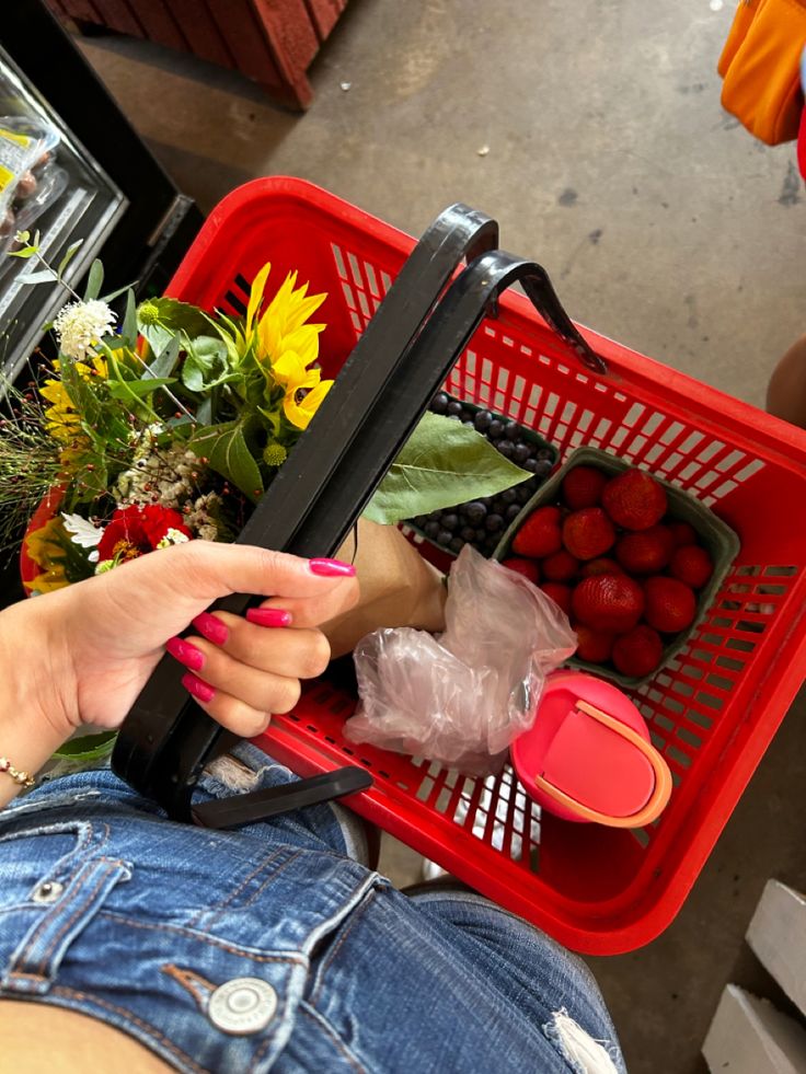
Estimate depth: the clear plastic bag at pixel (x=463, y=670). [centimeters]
Close to 72 centimeters.
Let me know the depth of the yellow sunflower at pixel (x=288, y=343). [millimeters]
552 millimeters.
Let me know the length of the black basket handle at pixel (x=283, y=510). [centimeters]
It measures roughly 31 centimeters.
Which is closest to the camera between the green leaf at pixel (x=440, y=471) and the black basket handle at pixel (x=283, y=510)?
Looks like the black basket handle.
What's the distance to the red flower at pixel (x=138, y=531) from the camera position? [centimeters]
56 centimeters from the camera.
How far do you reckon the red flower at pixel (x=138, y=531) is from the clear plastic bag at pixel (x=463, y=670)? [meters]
I get 0.27 meters.
